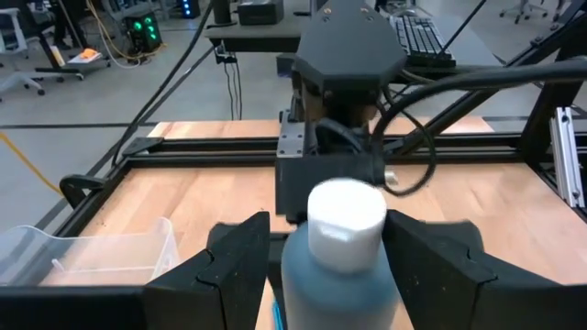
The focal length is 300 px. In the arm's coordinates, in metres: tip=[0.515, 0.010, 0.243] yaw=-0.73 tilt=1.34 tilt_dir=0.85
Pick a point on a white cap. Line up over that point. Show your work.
White cap: at (346, 215)
Spot straight below the gripper: (323, 219)
Gap right in the image ≈ 0.007 m
Gap up in the image ≈ -0.010 m
Image right, in the arm's axes = (cos(yaw), sin(yaw)) = (cos(-0.73), sin(-0.73)) = (0.745, -0.667)
Image up, in the arm's axes = (-sin(yaw), cos(yaw)) = (0.667, 0.745)
Move = gap right × image right + gap up × image up = 0.007 × (0.745, -0.667) + (-0.010) × (0.667, 0.745) = (-0.001, -0.012) m
New position = tip + move = (0.515, 0.010) + (-0.001, -0.012) = (0.514, -0.002) m
Distance to move = √((-0.001)² + (-0.012)²) = 0.012 m
Lined up before the move (within 0.02 m)? 0.012 < 0.02, so yes
